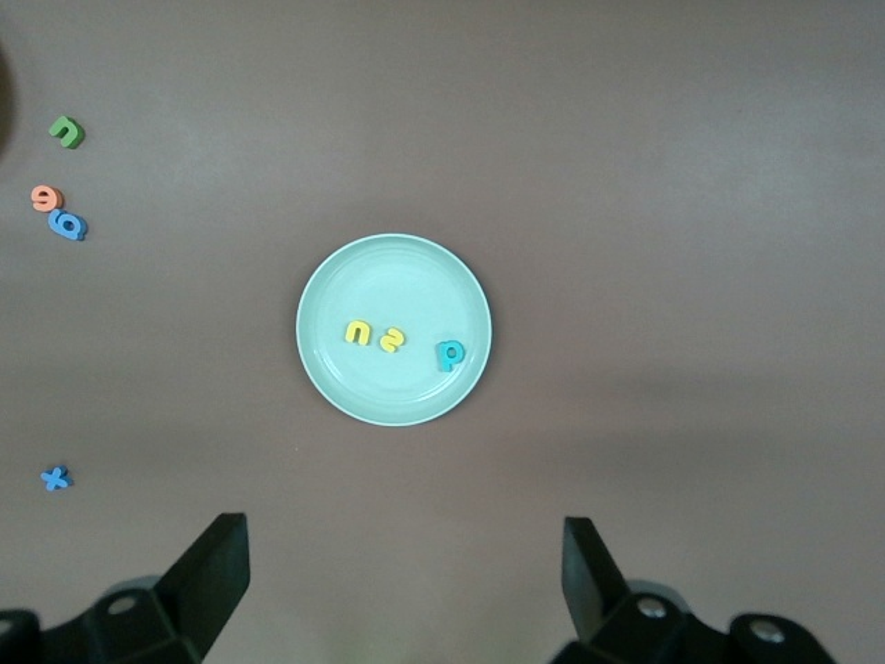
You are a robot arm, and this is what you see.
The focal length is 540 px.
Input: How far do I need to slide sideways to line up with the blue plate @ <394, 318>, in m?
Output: left 0.039 meters
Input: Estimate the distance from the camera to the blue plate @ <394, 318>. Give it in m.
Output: 0.563 meters
